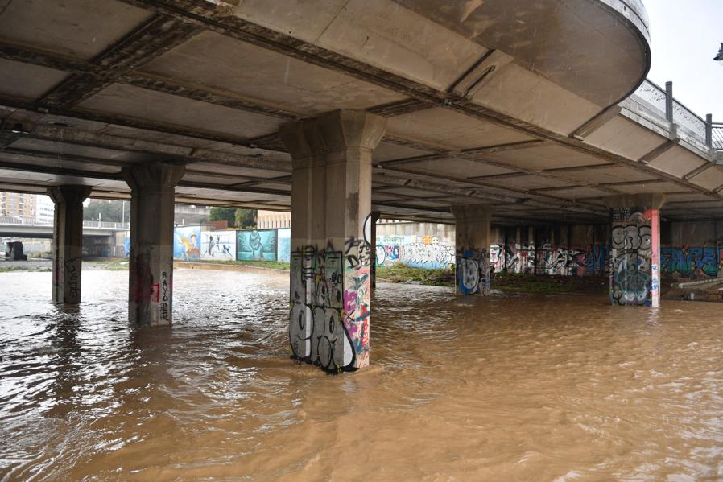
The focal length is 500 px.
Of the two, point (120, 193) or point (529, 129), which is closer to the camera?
point (529, 129)

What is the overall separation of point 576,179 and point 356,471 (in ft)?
54.2

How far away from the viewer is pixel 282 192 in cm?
2330

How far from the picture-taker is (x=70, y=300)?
22.6 m

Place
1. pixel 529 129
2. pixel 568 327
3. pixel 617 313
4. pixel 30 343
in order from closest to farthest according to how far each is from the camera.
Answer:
pixel 529 129
pixel 30 343
pixel 568 327
pixel 617 313

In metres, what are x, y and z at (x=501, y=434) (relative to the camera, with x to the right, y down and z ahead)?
(1.95, 2.70, 7.05)

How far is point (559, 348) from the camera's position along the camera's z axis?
43.2 feet

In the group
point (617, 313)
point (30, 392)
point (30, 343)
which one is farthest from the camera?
point (617, 313)

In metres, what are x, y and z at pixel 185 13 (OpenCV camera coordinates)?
(-2.01, -2.60, 5.75)

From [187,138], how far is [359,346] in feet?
22.2

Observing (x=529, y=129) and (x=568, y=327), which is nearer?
(x=529, y=129)

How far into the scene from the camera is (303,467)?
5996 millimetres

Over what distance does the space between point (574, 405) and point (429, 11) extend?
656 centimetres

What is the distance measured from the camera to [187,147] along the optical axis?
1378 centimetres

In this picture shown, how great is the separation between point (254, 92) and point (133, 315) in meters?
11.1

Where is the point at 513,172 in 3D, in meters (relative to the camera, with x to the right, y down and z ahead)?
(5.42, -2.44, 18.02)

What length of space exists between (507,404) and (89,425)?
6.46 m

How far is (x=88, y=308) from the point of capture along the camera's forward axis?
21203mm

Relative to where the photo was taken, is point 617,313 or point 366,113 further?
point 617,313

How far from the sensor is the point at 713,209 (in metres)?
30.9

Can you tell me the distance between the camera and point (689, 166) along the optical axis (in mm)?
17969

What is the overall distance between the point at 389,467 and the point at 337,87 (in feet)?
19.9

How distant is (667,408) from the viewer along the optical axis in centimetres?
823
